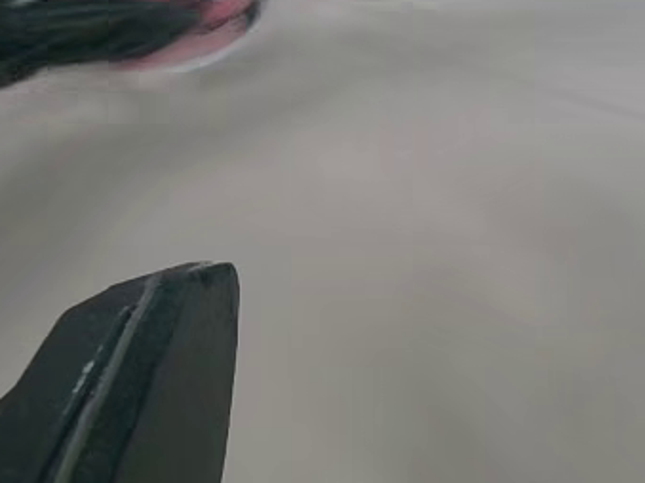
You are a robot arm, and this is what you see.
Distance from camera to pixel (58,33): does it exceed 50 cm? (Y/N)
N
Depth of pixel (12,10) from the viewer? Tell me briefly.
27.0 cm or so.
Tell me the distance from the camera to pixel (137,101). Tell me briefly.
34.9 cm.
